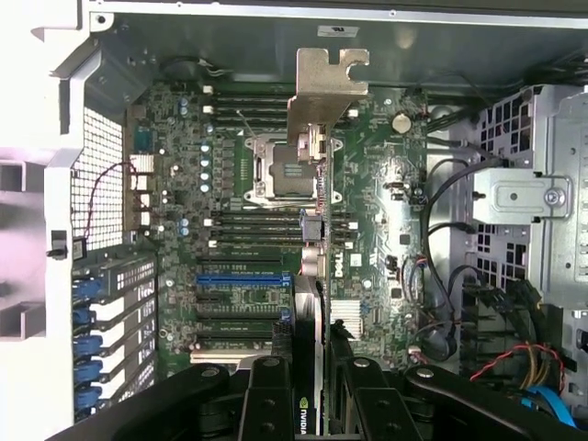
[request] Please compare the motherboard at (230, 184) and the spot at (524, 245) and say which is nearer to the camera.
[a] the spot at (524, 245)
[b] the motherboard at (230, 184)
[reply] a
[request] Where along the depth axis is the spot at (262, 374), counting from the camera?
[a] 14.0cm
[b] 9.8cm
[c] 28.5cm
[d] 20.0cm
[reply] b
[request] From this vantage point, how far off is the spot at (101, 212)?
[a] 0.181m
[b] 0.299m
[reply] b
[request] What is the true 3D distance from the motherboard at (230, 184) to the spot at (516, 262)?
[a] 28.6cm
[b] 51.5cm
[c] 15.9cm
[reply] a
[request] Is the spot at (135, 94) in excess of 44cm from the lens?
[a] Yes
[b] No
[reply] b
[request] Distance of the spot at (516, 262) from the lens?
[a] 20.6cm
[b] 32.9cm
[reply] b
